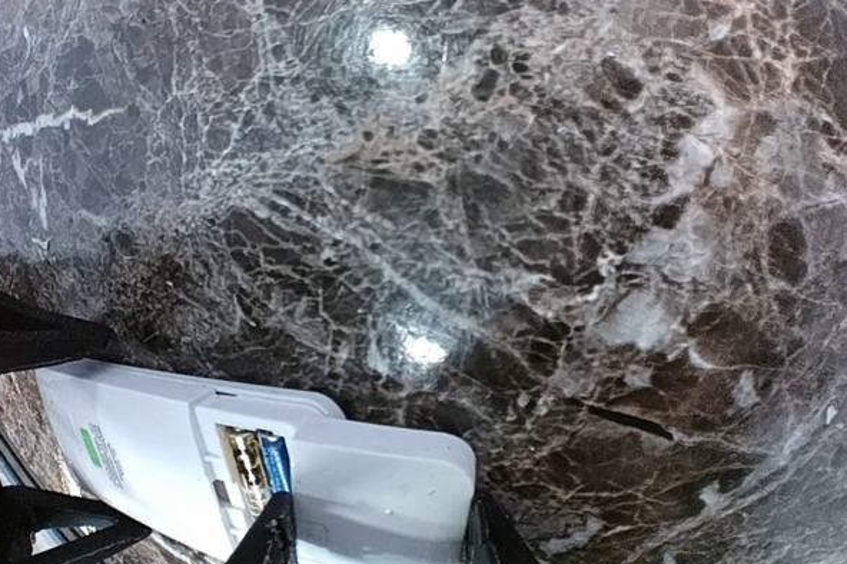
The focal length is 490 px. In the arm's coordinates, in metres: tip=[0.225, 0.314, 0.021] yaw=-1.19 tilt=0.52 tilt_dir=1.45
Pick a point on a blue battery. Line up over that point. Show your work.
Blue battery: at (272, 443)
Going straight down, the gripper lands at: (380, 513)
Gap right in the image ≈ -0.024 m
Gap up in the image ≈ 0.012 m
Image right, in the arm's axes = (cos(yaw), sin(yaw)) = (cos(-1.19), sin(-1.19)) = (0.372, -0.928)
Image up, in the arm's axes = (-sin(yaw), cos(yaw)) = (0.928, 0.372)
Move = gap right × image right + gap up × image up = -0.024 × (0.372, -0.928) + 0.012 × (0.928, 0.372) = (0.002, 0.027) m
Target = tip + move = (0.225, 0.314) + (0.002, 0.027) = (0.227, 0.341) m
Distance to move = √(0.002² + 0.027²) = 0.027 m
Lined up already (within 0.02 m)? 0.027 ≥ 0.02, so no
